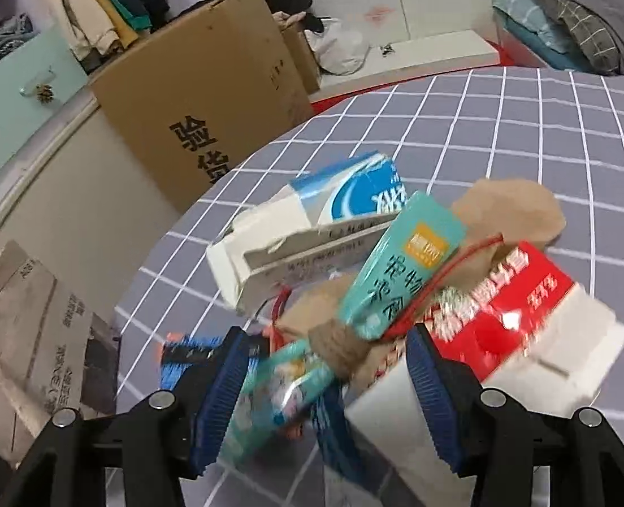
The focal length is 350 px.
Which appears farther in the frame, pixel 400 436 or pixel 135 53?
pixel 135 53

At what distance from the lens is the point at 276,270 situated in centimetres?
17.5

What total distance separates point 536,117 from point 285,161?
7.99 inches

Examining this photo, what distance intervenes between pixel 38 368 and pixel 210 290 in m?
0.121

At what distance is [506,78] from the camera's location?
25.0 cm

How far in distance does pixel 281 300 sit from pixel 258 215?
4.9 cm

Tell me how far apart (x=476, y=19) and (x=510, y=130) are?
1.307m

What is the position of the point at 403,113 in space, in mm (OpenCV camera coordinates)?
(75, -115, 264)

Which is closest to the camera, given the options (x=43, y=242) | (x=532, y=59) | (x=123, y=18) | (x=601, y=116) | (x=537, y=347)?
(x=537, y=347)

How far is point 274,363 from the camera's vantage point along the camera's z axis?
138 millimetres

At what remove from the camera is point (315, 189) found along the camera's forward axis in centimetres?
19.2

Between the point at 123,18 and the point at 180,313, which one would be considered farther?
the point at 123,18

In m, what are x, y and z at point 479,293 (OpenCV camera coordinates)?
(0.064, 0.015, 0.122)

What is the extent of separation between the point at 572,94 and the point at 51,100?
43.28 inches

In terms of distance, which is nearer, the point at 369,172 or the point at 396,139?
the point at 369,172

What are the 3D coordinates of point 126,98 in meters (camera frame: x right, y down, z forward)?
(-0.480, -0.392, 0.743)

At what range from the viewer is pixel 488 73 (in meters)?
0.264

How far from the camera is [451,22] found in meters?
1.094

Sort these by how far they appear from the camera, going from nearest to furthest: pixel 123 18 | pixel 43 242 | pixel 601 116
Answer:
pixel 601 116 < pixel 43 242 < pixel 123 18

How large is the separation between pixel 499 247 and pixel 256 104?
749 mm

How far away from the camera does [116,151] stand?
847mm

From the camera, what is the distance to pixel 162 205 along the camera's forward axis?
40.33 inches

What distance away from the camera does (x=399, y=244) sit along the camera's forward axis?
0.460ft
